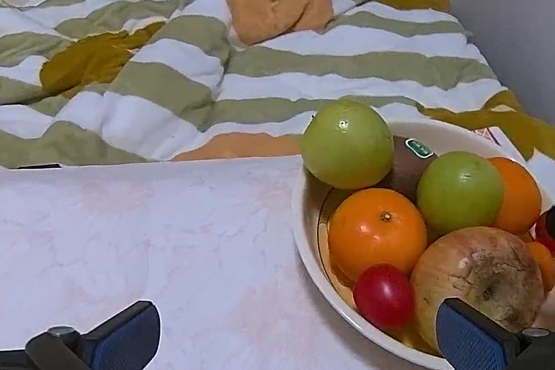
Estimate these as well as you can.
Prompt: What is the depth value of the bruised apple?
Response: roughly 22.9 centimetres

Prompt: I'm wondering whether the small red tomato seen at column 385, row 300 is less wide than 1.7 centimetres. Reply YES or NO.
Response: NO

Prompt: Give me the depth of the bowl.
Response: roughly 30.7 centimetres

